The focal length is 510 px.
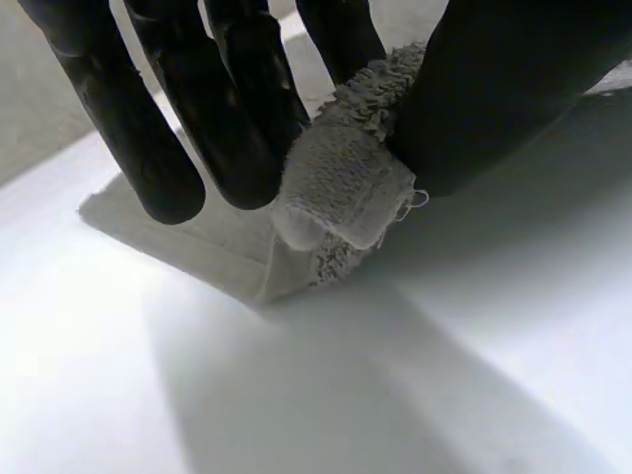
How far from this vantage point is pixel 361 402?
164 mm

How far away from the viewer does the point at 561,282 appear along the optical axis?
0.17 metres

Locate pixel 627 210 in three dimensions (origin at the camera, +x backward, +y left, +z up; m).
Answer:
(-0.178, -0.109, 0.009)

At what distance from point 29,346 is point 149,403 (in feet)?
0.37

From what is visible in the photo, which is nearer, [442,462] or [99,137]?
[442,462]

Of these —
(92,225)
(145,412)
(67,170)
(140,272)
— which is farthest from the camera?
(67,170)

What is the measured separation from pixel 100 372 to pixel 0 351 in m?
0.10

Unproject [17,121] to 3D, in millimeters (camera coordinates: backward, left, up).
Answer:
(-564, 340, 132)

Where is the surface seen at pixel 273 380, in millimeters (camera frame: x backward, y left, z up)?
(-185, 15, -51)

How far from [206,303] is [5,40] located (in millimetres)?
474

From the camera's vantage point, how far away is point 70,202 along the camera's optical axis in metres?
0.42

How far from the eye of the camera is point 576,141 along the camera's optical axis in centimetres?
21.7

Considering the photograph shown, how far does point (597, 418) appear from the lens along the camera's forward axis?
13.2 cm

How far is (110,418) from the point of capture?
204mm

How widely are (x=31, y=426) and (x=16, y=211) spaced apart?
32.1cm

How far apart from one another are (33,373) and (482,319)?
21.6 centimetres

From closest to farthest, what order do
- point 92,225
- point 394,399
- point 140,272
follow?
1. point 394,399
2. point 140,272
3. point 92,225

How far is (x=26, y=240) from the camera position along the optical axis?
0.40m

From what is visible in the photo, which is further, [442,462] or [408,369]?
[408,369]

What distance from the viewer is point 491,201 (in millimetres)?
211

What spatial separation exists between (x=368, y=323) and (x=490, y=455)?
64 millimetres

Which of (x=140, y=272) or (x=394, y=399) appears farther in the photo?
(x=140, y=272)

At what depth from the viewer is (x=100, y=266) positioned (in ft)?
1.02
